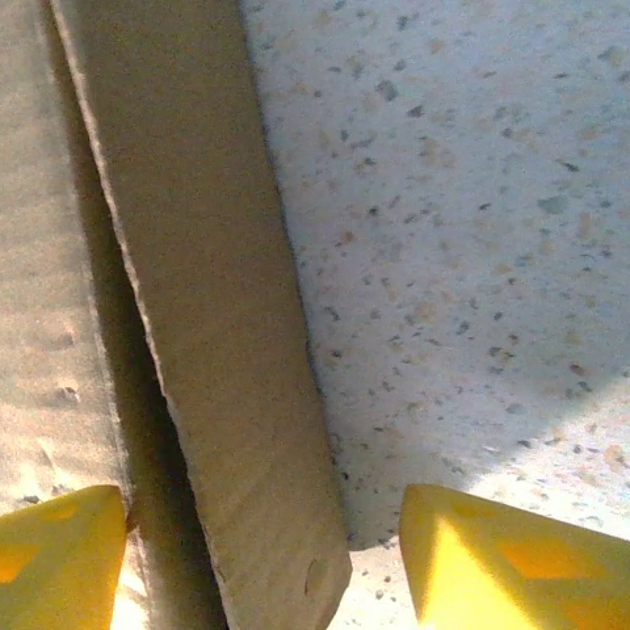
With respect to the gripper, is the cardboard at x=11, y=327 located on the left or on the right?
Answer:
left
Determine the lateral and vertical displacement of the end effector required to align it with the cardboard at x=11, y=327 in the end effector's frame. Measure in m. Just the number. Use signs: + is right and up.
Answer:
-0.054, 0.022
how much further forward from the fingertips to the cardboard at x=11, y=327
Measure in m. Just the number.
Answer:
0.030
